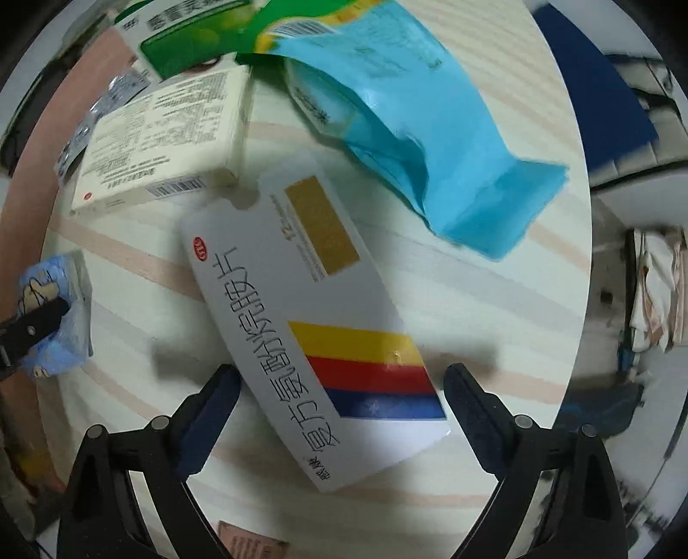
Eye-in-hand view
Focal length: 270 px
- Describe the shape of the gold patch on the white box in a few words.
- A rectangle
- Could you estimate how far the spot at pixel (420,372) is from the camera, in cm? Roughly is fine. Tell me briefly.
- The spot at pixel (420,372) sits about 11cm away.
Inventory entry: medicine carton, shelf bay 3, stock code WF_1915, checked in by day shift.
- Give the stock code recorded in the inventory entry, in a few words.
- WF_1915
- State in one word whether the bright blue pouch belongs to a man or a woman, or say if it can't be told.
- Unknown
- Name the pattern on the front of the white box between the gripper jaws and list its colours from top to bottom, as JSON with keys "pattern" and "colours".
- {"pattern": "stripes", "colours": ["yellow", "red", "blue"]}
